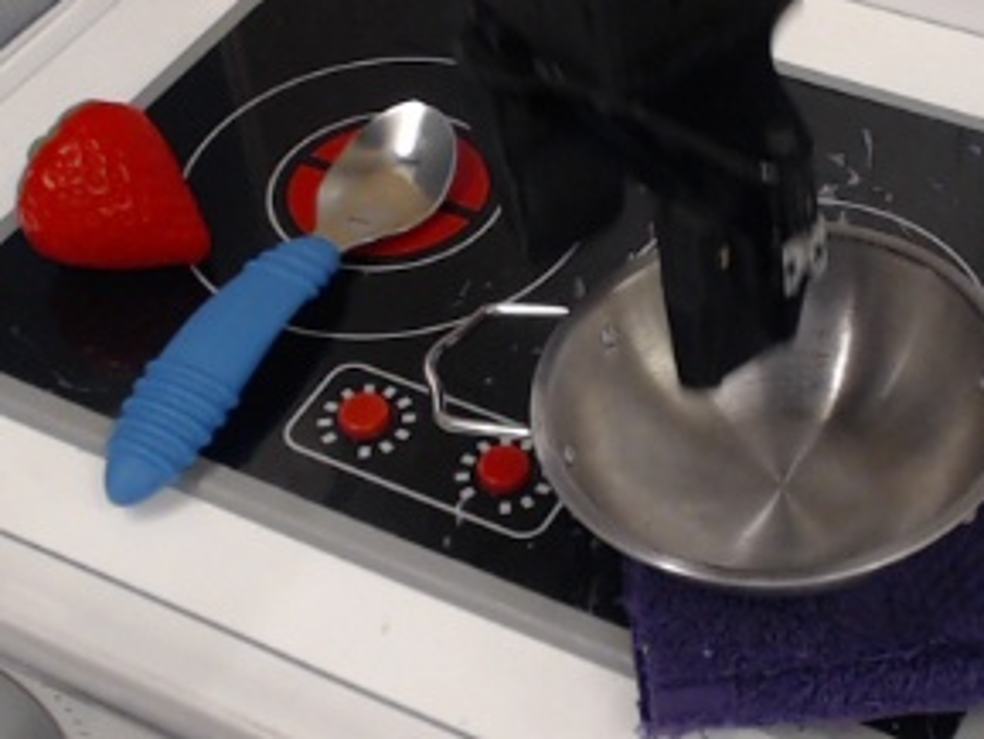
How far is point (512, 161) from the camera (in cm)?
42.5
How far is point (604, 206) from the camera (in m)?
0.45
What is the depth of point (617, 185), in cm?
44.9
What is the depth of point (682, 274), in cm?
38.3
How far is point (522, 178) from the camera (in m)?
0.43
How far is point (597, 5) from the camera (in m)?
0.36
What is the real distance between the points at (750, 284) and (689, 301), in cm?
1.8
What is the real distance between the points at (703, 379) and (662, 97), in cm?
6.0
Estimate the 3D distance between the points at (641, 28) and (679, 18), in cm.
0.9
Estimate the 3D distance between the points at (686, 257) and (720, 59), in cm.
3.7
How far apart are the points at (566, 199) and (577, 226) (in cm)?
0.9
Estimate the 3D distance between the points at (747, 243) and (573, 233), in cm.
7.8
